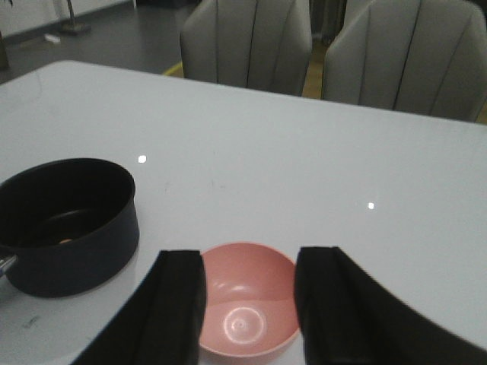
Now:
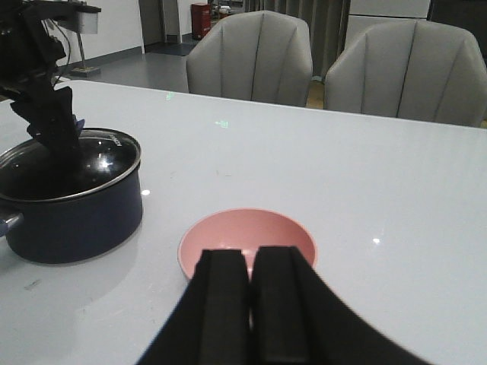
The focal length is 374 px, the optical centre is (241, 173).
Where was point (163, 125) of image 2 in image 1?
[157, 121]
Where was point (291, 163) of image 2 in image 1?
[287, 169]
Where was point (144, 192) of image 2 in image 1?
[139, 211]
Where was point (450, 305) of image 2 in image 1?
hidden
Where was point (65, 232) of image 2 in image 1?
[61, 270]
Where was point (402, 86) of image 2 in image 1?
[404, 64]
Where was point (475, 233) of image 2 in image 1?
[469, 256]
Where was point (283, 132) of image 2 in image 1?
[280, 130]
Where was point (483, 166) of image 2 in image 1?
[481, 172]
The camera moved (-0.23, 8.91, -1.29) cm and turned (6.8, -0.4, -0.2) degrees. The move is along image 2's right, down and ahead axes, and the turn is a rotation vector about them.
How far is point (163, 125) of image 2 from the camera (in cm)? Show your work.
Match in image 1: (157, 121)
Lens distortion: small
With the camera's turn undone = (157, 121) rotated by (-6.8, 0.4, 0.2) degrees = (161, 165)
Shift in y = 165 - 125 = 40 px
Pixels from centre = 165 - 173 = -8 px
Depth = (focal length * move down - pixels from centre * move ahead) / shift = (374 * 8.91 - (-8) * (-1.29)) / 40 = (3332.34 - 10.32) / 40 = 3322.02 / 40 = 83.1 cm
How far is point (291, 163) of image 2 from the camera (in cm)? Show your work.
Match in image 1: (287, 169)
Lens distortion: small
With the camera's turn undone = (287, 169) rotated by (-6.8, 0.4, 0.2) degrees = (290, 214)
Shift in y = 214 - 163 = 51 px
Pixels from centre = 214 - 173 = 41 px
Depth = (focal length * move down - pixels from centre * move ahead) / shift = (374 * 8.91 - 41 * (-1.29)) / 51 = (3332.34 - (-52.89)) / 51 = 3385.23 / 51 = 66.4 cm
